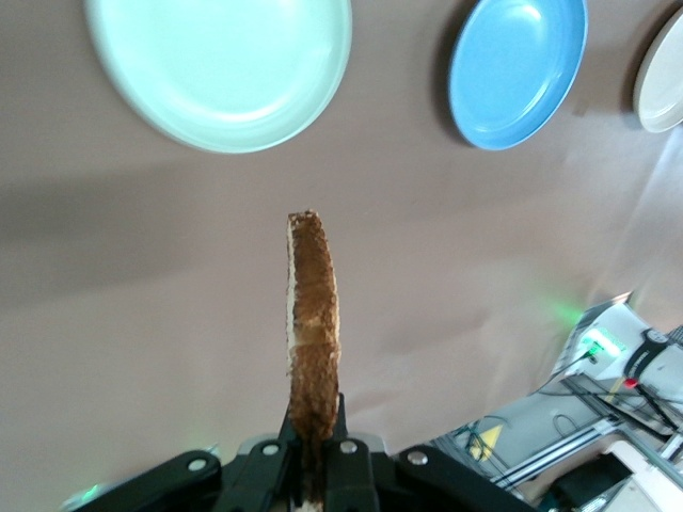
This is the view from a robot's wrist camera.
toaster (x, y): Not found
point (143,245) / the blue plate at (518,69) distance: 18.6 inches
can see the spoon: No
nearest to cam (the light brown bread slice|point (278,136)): The light brown bread slice
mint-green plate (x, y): (219,64)
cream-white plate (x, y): (662,80)
